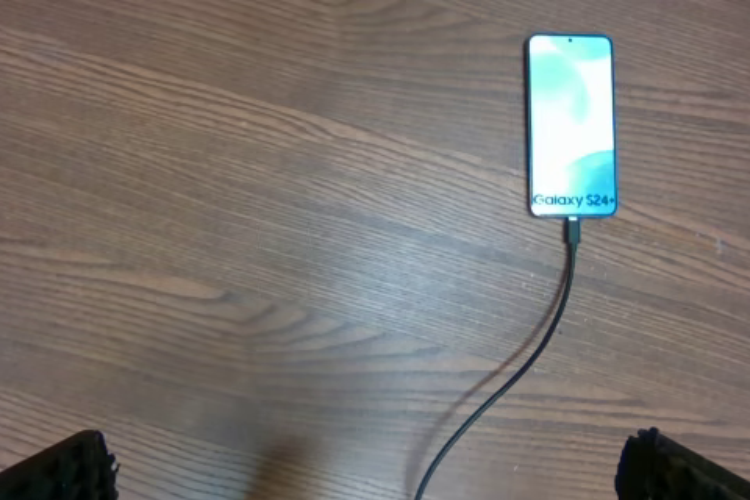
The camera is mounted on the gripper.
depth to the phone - 428 mm
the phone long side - 155 mm
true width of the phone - 75 mm
